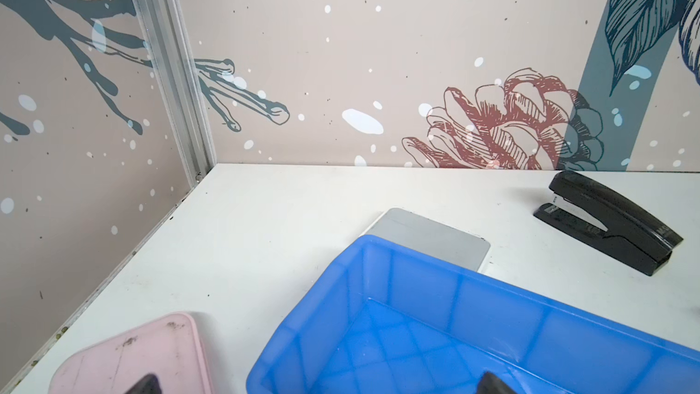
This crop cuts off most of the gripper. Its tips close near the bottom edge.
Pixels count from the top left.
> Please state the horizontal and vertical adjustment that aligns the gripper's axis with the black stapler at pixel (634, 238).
27.4 cm to the right, then 5.4 cm down.
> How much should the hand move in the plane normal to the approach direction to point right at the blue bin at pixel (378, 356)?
4.4 cm to the right, then 9.7 cm down.
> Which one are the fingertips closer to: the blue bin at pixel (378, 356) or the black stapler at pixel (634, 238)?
The blue bin.
